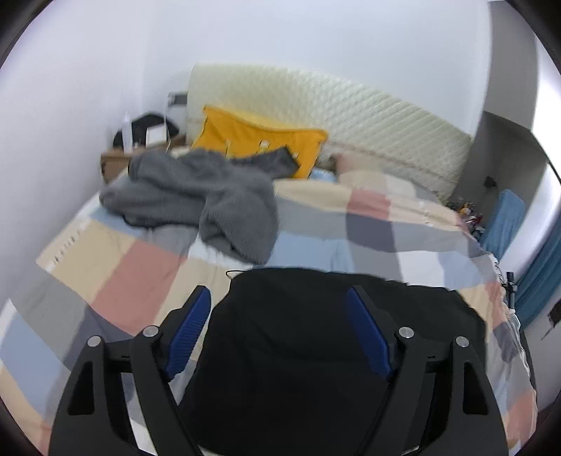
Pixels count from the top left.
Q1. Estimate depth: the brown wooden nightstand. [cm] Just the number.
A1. 90.9

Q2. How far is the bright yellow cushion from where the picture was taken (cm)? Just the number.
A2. 95.9

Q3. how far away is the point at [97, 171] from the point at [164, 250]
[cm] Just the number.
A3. 97.0

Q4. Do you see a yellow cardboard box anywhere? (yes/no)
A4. no

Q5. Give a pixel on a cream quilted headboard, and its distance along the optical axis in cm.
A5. [368, 119], 95.1 cm

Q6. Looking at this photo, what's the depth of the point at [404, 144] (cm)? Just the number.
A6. 97.6

